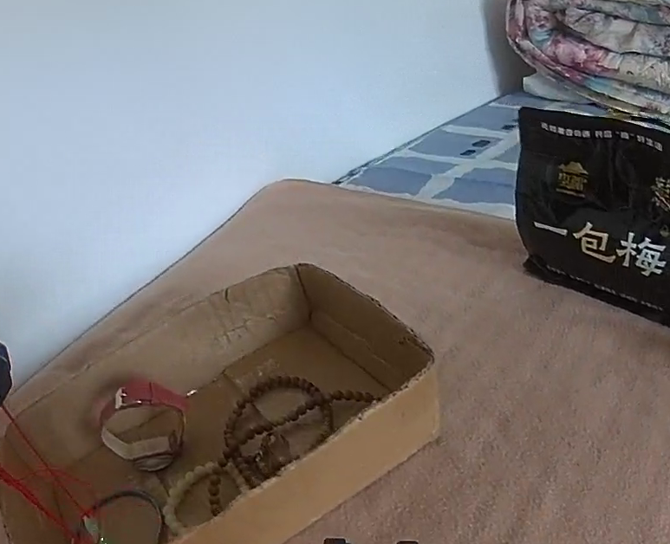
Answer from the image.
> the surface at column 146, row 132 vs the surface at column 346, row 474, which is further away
The surface at column 146, row 132.
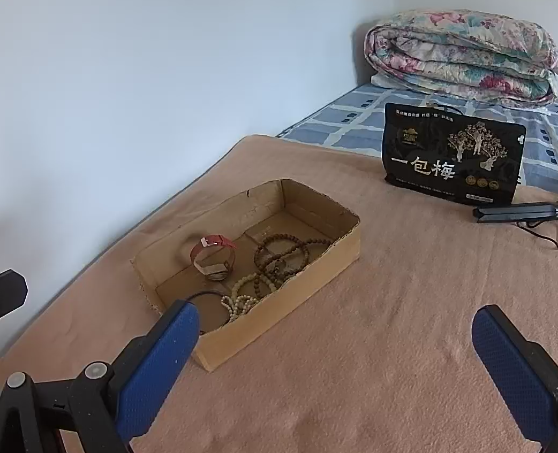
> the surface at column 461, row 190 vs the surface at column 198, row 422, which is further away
The surface at column 461, row 190.
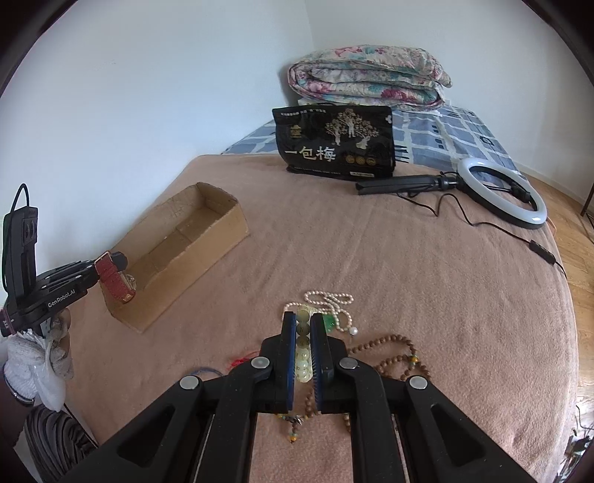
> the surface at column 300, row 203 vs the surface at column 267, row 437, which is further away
The surface at column 300, row 203.
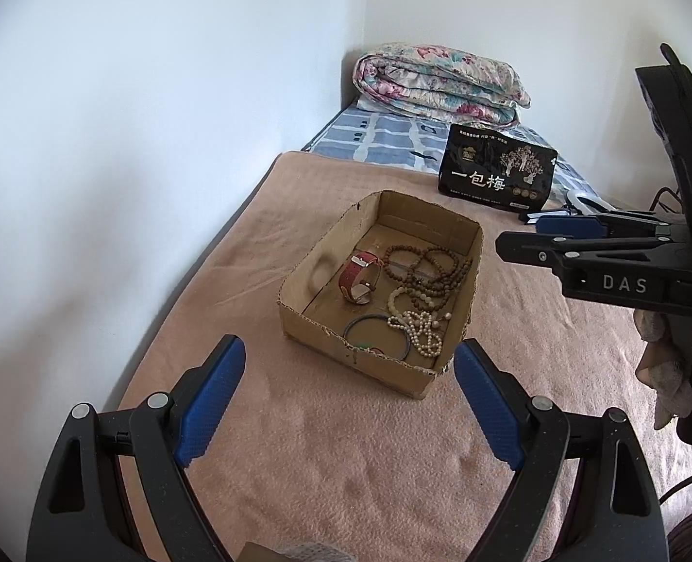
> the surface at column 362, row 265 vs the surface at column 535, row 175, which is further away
The surface at column 535, row 175.
